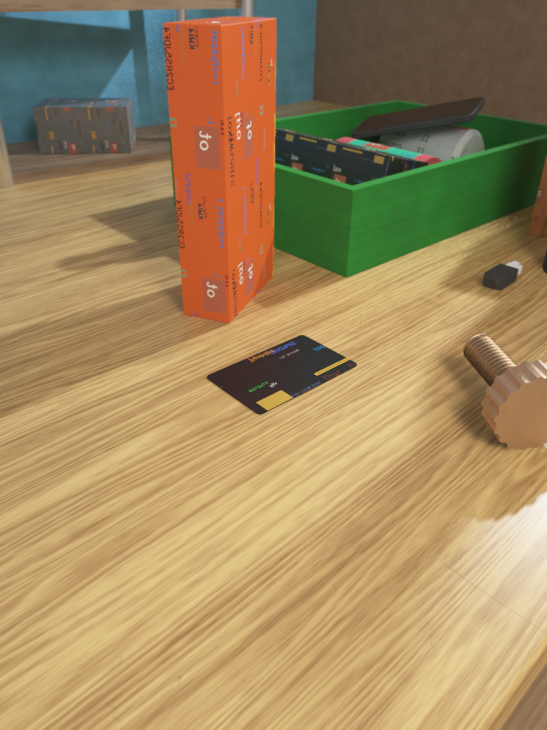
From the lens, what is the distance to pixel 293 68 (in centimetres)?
124.8

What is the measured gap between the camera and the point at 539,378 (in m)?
0.312

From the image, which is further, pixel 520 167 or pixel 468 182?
pixel 520 167

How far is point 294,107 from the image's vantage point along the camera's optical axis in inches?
48.97

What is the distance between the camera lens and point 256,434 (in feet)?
1.134

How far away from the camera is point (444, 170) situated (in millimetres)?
563

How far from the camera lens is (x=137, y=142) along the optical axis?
907mm

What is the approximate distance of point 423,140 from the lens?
2.445 ft

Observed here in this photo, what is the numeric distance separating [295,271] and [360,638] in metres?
0.355

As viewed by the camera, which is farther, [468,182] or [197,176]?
[468,182]

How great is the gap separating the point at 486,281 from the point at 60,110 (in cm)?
61.1

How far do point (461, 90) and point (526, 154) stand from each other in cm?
50.3

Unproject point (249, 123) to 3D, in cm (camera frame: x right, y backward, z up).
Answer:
(-1.6, -41.9, 16.3)

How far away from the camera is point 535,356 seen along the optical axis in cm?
42.2

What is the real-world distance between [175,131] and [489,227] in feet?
1.247

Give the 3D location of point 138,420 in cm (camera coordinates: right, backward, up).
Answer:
(-7.7, -35.5, -3.2)

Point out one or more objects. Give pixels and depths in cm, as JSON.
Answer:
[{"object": "bolt", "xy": [511, 393], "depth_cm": 31.4}, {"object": "plug", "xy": [501, 275], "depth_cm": 50.8}]

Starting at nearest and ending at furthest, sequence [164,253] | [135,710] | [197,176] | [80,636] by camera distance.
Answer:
[135,710] < [80,636] < [197,176] < [164,253]
